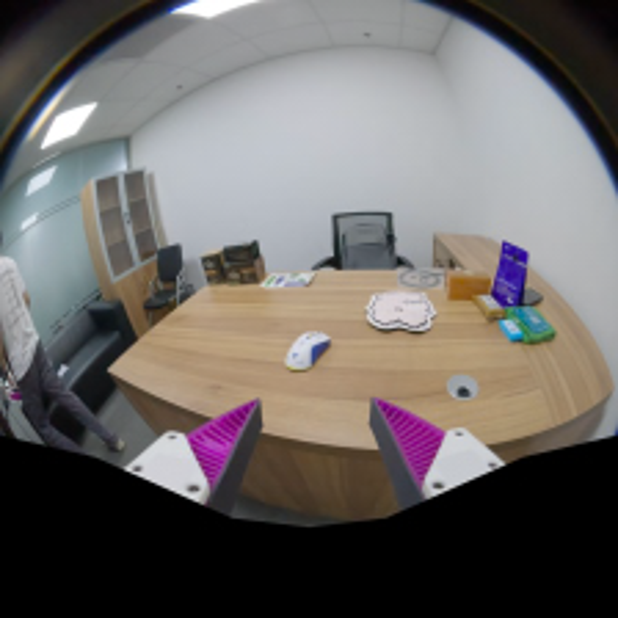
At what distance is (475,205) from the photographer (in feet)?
4.923

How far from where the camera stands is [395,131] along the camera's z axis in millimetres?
1437

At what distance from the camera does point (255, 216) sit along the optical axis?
2151 millimetres

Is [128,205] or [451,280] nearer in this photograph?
[451,280]

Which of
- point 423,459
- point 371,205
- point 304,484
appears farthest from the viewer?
point 371,205

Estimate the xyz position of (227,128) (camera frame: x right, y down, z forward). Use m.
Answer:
(-0.803, -1.765, 1.761)

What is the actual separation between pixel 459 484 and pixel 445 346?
1.636ft

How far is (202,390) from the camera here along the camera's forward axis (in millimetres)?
463

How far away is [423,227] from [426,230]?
3.3 centimetres

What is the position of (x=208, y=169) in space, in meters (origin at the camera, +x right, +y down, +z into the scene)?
(-1.041, -1.426, 2.023)

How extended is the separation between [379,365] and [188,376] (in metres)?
0.432

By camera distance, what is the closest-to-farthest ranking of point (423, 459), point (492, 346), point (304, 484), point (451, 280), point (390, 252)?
point (423, 459)
point (492, 346)
point (304, 484)
point (451, 280)
point (390, 252)

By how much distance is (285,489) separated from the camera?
0.544 metres

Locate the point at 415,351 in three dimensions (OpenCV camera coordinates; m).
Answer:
(0.230, 0.095, 0.486)

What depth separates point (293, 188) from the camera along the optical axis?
1936 millimetres

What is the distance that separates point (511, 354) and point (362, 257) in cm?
115.4

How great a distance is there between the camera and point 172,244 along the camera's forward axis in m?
2.580

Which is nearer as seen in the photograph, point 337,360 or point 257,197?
point 337,360

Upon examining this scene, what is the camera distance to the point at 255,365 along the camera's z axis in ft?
1.719

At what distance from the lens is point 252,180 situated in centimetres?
198.6

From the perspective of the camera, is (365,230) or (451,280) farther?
(365,230)

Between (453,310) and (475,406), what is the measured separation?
1.145 ft

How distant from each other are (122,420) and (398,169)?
285.0 centimetres
